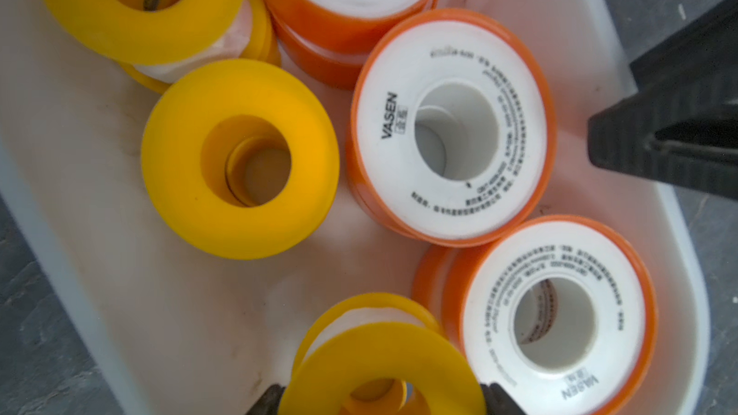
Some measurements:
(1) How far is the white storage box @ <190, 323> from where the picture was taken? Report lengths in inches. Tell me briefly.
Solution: Roughly 3.8 inches from the viewpoint.
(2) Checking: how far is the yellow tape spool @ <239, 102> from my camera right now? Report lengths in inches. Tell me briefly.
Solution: Around 3.8 inches.
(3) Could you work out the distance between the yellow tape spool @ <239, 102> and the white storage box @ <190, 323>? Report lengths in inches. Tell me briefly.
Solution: Best guess: 2.6 inches.
